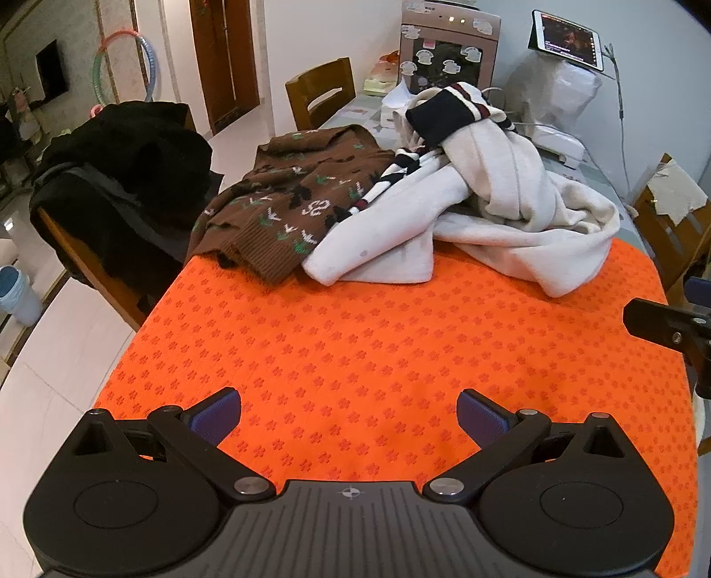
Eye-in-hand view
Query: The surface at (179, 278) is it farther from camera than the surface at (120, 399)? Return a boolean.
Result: true
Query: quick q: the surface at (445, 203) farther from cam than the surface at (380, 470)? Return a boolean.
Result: true
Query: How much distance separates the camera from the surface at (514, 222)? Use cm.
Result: 42.3 cm or so.
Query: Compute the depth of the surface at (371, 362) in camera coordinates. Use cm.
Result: 34.5 cm from the camera.
